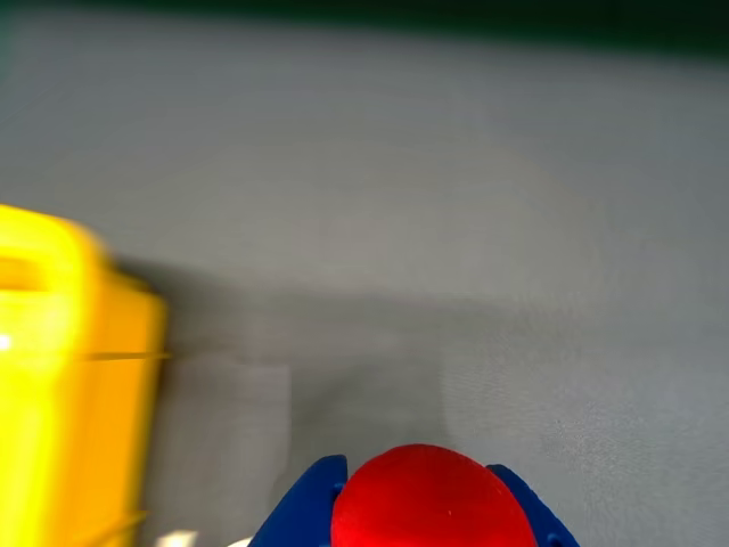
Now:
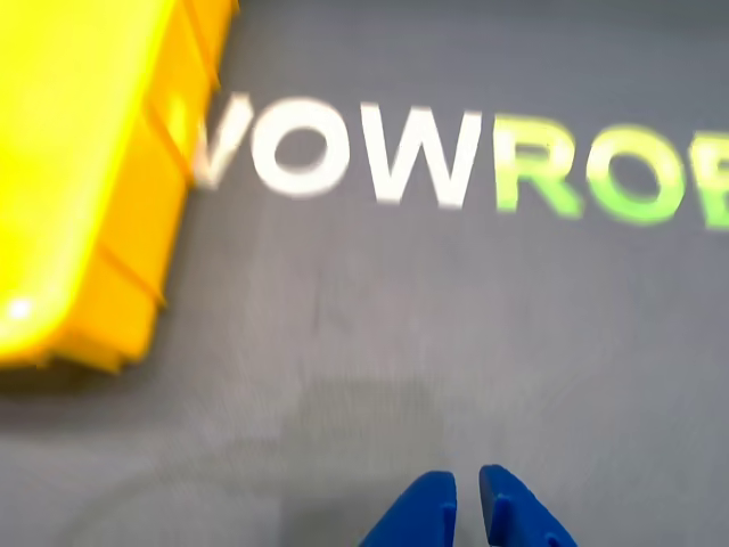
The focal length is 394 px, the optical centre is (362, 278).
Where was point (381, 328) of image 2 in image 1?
out of view
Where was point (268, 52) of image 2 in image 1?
[284, 349]
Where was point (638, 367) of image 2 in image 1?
out of view
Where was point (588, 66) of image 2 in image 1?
[699, 379]
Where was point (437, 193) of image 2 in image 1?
out of view
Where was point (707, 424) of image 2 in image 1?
out of view
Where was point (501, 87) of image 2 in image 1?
[587, 419]
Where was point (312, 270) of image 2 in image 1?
out of view
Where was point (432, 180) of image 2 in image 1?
out of view
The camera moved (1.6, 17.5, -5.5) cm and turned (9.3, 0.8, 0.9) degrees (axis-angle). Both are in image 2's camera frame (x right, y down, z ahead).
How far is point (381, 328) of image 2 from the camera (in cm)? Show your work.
Match in image 1: out of view, so can't triangulate
Depth ≈ 15.6 cm
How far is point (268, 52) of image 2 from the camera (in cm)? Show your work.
Match in image 1: (284, 349)
Lens distortion: small
Corrected for the turn = (284, 349) rotated by (-9.3, -0.8, -0.9) degrees = (276, 419)
Disparity in y = 419 − 52 = 367 px
Pixels from centre = 419 − 278 = 141 px
Depth = (focal length × move down − pixels from centre × move ahead) ÷ disparity = (394 × 17.5 − 141 × (-5.5)) ÷ 367 = (6895 − (-775.5)) ÷ 367 = 7670.5 ÷ 367 = 20.9 cm
